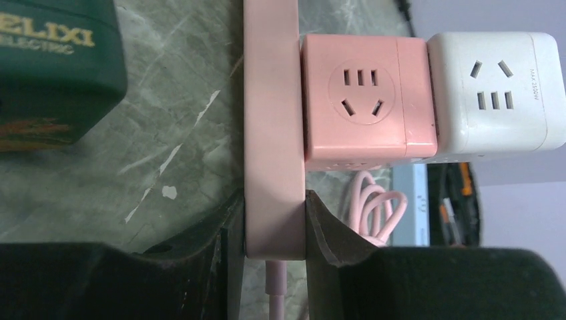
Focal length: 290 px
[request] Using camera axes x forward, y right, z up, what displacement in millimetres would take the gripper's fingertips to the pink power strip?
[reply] (-18, -3, 36)
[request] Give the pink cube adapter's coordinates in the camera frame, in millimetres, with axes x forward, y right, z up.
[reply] (128, 35, 26)
